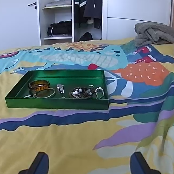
**Question:** Estimate how far from the lens the crumpled grey garment located at (153, 34) is. (Unit: millimeters) No need to be exact.
**Answer:** 877 millimetres

**Question:** How much farther off is pixel (49, 74) than pixel (63, 170) (millimeters)? No need to be exact.
**Answer:** 377 millimetres

**Question:** Judging from the image, how far is the crumpled grey garment located at (153, 34) from pixel (63, 170) (millimeters)? No need to be exact.
**Answer:** 884 millimetres

**Question:** Measure the straight-line distance from pixel (49, 74) to pixel (61, 147). (Unit: millimeters) No need to be exact.
**Answer:** 380 millimetres

**Question:** Say the depth of pixel (21, 28). (Unit: millimeters) No need to be exact.
**Answer:** 2312 millimetres

**Question:** If you measured from the camera, would pixel (61, 147) or pixel (8, 6) be closer?
**Answer:** Pixel (61, 147)

**Question:** distance camera pixel (146, 127)
(Unit: millimeters) No need to be exact.
**Answer:** 359 millimetres

